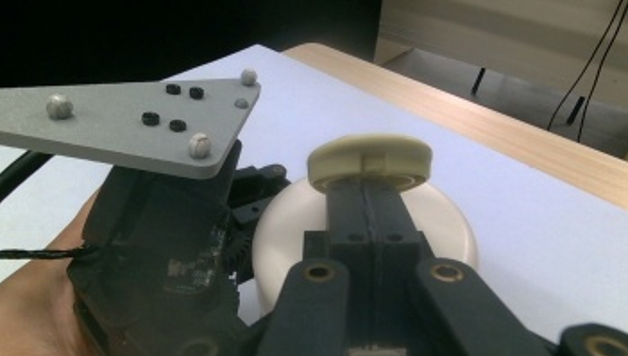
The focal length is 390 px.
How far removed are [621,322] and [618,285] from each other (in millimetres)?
28

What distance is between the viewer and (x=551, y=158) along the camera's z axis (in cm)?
37.5

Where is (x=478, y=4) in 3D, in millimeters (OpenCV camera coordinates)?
(560, -591, 1316)

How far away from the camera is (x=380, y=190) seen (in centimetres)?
10.4

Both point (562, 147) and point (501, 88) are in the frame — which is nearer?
point (562, 147)

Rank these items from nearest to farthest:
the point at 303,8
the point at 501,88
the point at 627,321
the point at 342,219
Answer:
the point at 342,219, the point at 627,321, the point at 303,8, the point at 501,88

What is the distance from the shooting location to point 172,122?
10.3 cm

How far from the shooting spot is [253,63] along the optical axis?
0.505 m

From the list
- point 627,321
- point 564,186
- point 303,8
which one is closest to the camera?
point 627,321

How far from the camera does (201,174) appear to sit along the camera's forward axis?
0.094 m

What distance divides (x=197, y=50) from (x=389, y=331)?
90.6 cm

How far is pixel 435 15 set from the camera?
4.724 ft

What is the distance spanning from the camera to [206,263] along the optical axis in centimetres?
13.0

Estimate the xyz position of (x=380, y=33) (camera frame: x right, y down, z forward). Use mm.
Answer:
(279, -610, 1641)

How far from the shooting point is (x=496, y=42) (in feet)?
4.392

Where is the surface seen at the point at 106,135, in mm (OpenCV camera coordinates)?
(-50, -10, 94)

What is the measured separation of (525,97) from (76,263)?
6.077ft

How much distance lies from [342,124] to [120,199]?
0.300 m

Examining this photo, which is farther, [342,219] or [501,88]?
[501,88]

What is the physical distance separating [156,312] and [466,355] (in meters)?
0.097

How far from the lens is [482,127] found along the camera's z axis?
0.418 m

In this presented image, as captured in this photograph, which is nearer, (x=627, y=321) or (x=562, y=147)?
(x=627, y=321)

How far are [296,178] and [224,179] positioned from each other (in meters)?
0.214
